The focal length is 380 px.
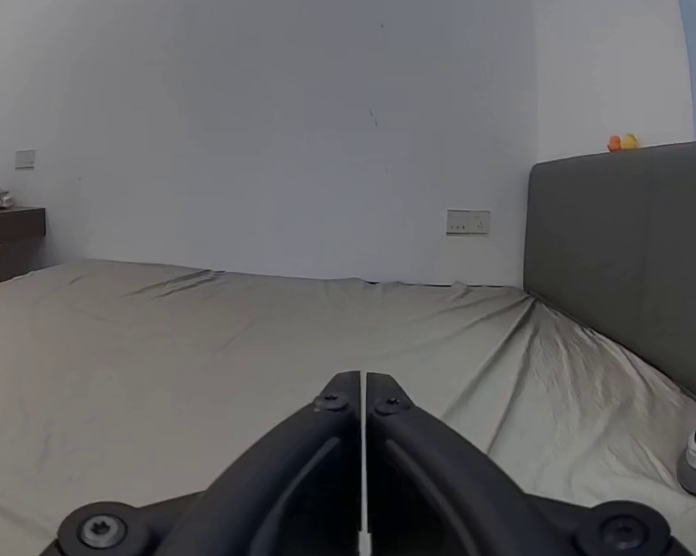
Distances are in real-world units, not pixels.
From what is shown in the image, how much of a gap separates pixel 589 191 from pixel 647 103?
0.994ft

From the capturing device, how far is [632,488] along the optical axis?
353 mm

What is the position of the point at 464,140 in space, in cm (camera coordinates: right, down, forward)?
(45.5, -52.6, 133.5)

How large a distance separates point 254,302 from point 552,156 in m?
1.189

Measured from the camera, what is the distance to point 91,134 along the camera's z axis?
1.378m

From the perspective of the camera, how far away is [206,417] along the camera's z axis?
569 mm

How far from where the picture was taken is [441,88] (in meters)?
1.292

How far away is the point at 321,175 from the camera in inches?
54.80

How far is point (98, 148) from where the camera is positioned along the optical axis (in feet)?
4.569

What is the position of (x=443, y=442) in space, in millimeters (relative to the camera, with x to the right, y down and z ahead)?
(20, 36, 75)

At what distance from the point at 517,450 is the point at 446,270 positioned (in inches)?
40.14

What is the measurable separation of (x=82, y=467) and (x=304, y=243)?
1.152 meters

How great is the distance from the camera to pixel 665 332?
597mm

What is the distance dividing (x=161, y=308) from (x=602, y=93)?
1470mm

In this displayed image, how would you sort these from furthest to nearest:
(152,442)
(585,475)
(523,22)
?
(523,22) > (152,442) > (585,475)

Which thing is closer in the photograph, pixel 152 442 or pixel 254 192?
pixel 152 442

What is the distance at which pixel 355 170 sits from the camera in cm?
138.1

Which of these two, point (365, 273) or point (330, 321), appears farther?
point (365, 273)

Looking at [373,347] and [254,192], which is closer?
[373,347]

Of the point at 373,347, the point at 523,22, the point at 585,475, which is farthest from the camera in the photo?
the point at 523,22

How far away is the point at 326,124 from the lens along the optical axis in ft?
4.411

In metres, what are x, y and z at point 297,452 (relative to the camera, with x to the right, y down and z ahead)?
(-0.011, 0.037, 0.074)

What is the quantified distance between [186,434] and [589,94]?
4.425ft
